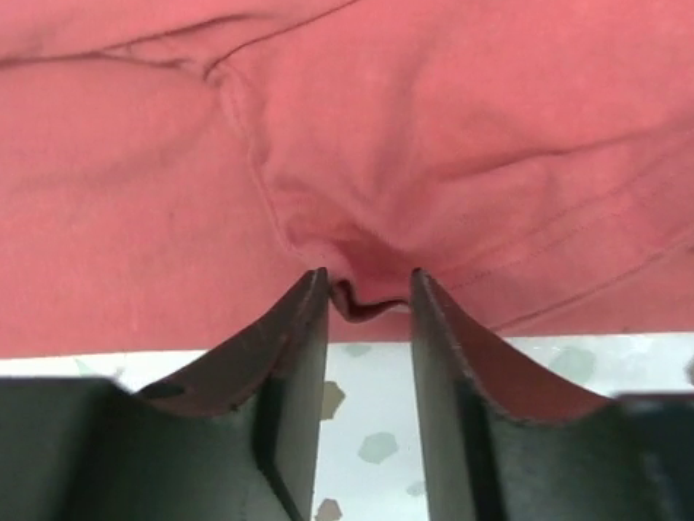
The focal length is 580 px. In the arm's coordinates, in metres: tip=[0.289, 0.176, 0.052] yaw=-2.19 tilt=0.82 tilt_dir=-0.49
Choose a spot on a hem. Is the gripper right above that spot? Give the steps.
Hem: at (376, 292)
Where the gripper would land: (382, 269)
Gap right in the image ≈ -0.002 m
Gap up in the image ≈ -0.008 m
Image right, in the arm's axes = (cos(yaw), sin(yaw)) = (cos(-2.19), sin(-2.19)) = (-0.580, -0.814)
Image up, in the arm's axes = (-sin(yaw), cos(yaw)) = (0.814, -0.580)
Move = gap right * image right + gap up * image up = -0.002 * (-0.580, -0.814) + (-0.008) * (0.814, -0.580) = (-0.005, 0.006) m
Target = tip + move = (0.289, 0.176) + (-0.005, 0.006) = (0.284, 0.182) m
Length of the move = sqrt((-0.005)^2 + 0.006^2) = 0.008 m
Lined up (within 0.02 m)? 0.008 < 0.02, so yes
